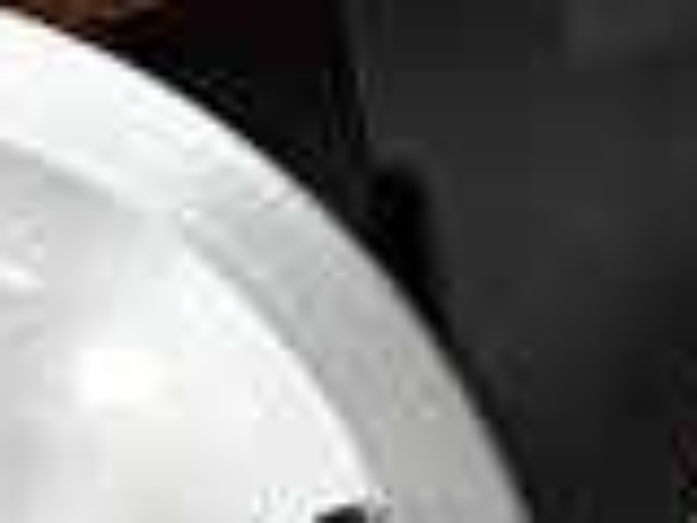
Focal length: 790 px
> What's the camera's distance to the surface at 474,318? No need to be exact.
Relative to the camera, the surface at 474,318 sits at a depth of 450 millimetres.
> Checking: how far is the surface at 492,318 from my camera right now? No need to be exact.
In this image, the depth of the surface at 492,318 is roughly 446 millimetres.
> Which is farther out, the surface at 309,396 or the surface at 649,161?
Comparing the surface at 309,396 with the surface at 649,161, the object at greater depth is the surface at 649,161.
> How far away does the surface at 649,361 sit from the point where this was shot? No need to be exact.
Judging by eye, the surface at 649,361 is 410 millimetres from the camera.
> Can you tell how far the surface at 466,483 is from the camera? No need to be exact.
Judging by eye, the surface at 466,483 is 116 millimetres from the camera.
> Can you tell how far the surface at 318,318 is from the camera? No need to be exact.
From the lens, the surface at 318,318 is about 120 millimetres away.
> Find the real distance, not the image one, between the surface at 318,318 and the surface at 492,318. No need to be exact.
The 3D distance between the surface at 318,318 and the surface at 492,318 comes to 337 millimetres.
